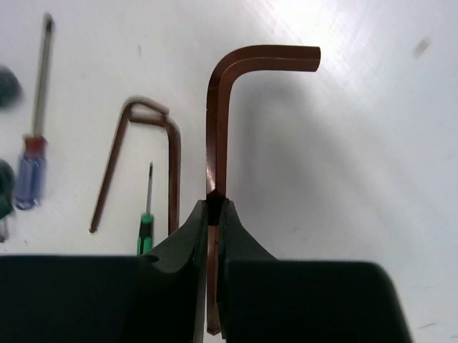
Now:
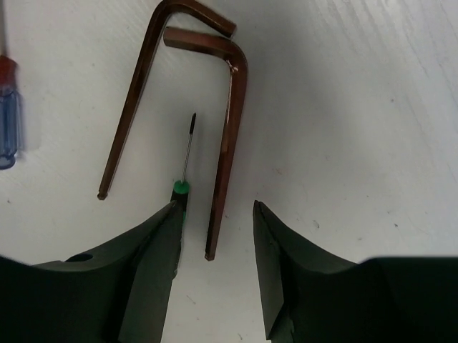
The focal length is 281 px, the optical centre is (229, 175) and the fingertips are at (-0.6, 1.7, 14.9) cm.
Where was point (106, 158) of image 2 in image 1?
[97, 201]
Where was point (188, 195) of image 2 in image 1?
[152, 223]
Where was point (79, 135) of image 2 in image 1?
[80, 185]
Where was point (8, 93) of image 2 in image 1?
[38, 159]
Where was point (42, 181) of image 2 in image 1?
[52, 222]
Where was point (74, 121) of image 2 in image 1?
[77, 175]
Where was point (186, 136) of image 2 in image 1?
[147, 179]
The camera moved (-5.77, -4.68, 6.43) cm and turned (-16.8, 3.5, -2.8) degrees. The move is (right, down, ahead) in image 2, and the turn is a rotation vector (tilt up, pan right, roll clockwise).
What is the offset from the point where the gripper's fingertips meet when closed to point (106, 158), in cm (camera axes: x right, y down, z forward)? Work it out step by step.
Same point in image 1: (97, 201)
Lens distortion: small
With the camera's turn undone = (97, 201) rotated by (16.8, -3.5, 2.8) degrees = (73, 110)
Shift in y = 110 − 158 = -48 px
Pixels from centre = 110 − 175 = -65 px
Depth = (focal length × move down − pixels from centre × move ahead) / shift = (281 × (-4.68) − (-65) × 6.43) / (-48) = (-1315.08 − (-417.95)) / (-48) = -897.13 / (-48) = 18.7 cm
Right of the camera = (x − centre x) × depth / focal length = (106 − 229) × 18.7 / 281 = -8.2 cm
Down from the camera = (y − centre y) × depth / focal length = (158 − 175) × 18.7 / 281 = -1.1 cm
Offset = (right, down, depth) − fingertips = (-8.2, -1.1, 18.7) − (-0.6, 1.7, 14.9) = (-7.6, -2.8, 3.8) cm
Between the fingers? no
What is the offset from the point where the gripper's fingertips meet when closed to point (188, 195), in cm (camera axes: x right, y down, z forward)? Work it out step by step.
Same point in image 1: (152, 223)
Lens distortion: small
With the camera's turn undone = (152, 223) rotated by (16.8, -3.5, 2.8) degrees = (133, 136)
Shift in y = 136 − 195 = -59 px
Pixels from centre = 136 − 175 = -39 px
Depth = (focal length × move down − pixels from centre × move ahead) / shift = (281 × (-4.68) − (-39) × 6.43) / (-59) = (-1315.08 − (-250.77)) / (-59) = -1064.31 / (-59) = 18.0 cm
Right of the camera = (x − centre x) × depth / focal length = (188 − 229) × 18.0 / 281 = -2.6 cm
Down from the camera = (y − centre y) × depth / focal length = (195 − 175) × 18.0 / 281 = 1.3 cm
Offset = (right, down, depth) − fingertips = (-2.6, 1.3, 18.0) − (-0.6, 1.7, 14.9) = (-2.0, -0.4, 3.1) cm
Between the fingers? no
